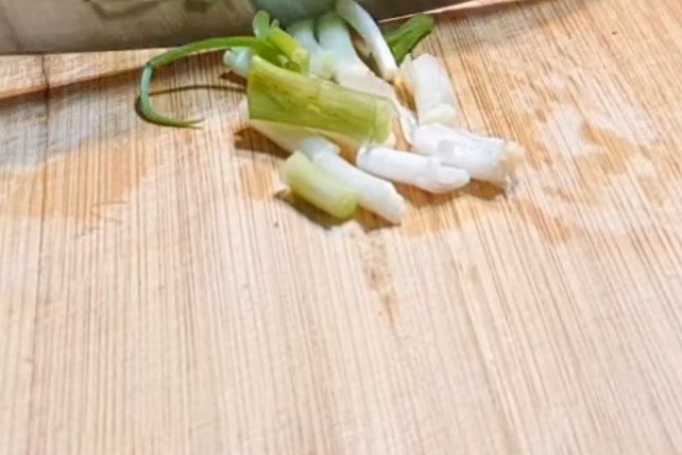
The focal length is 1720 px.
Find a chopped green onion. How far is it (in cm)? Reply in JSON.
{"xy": [317, 105], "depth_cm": 41.0}
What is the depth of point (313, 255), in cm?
38.6
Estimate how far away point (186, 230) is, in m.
0.391
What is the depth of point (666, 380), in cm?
36.3
